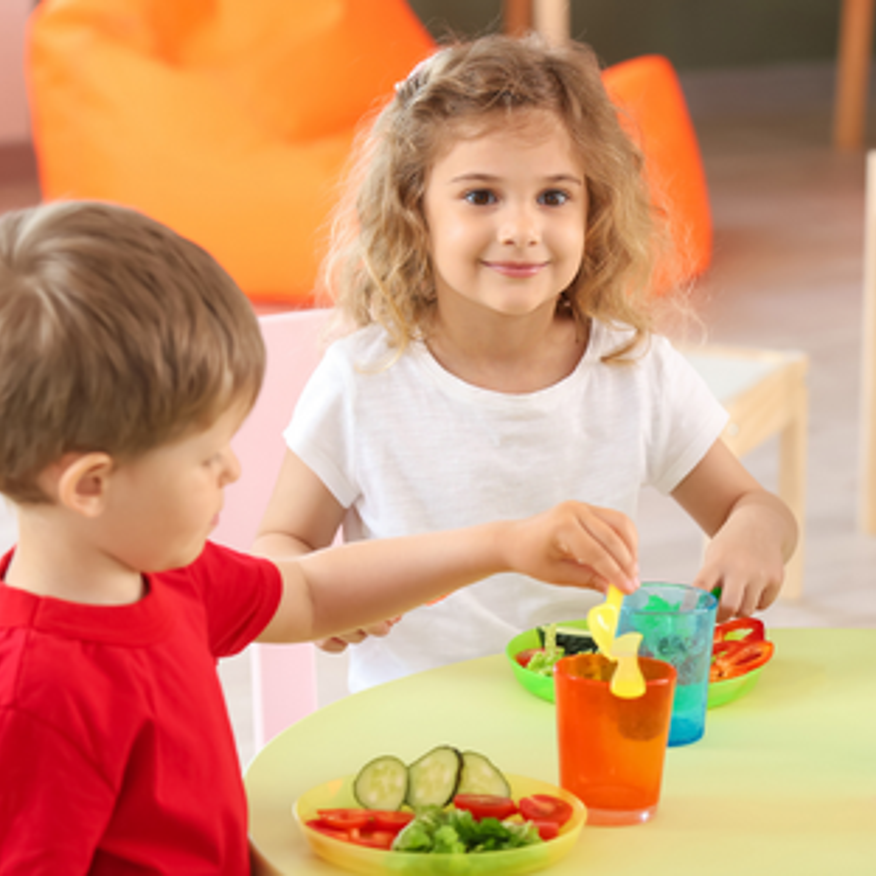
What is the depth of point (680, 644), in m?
2.314
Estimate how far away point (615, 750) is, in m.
2.180
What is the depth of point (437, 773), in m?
2.172
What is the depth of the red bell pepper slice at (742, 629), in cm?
247.9
